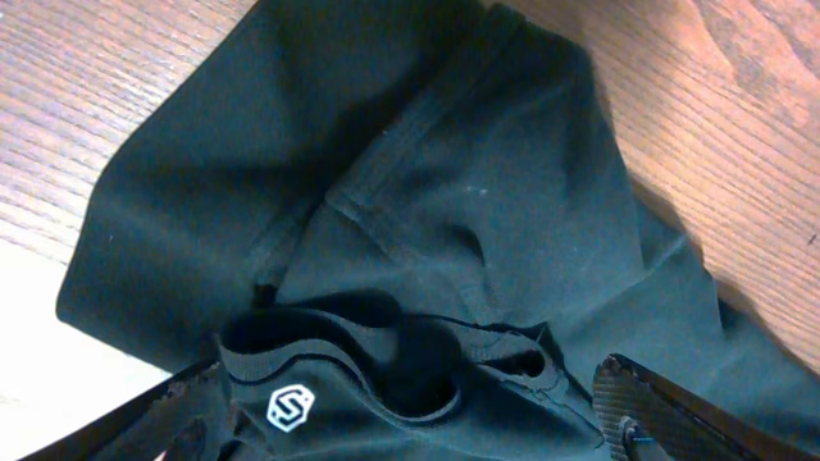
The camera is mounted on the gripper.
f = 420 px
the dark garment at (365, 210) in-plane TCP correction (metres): 0.017 left, 0.011 up
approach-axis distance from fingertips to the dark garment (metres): 0.072
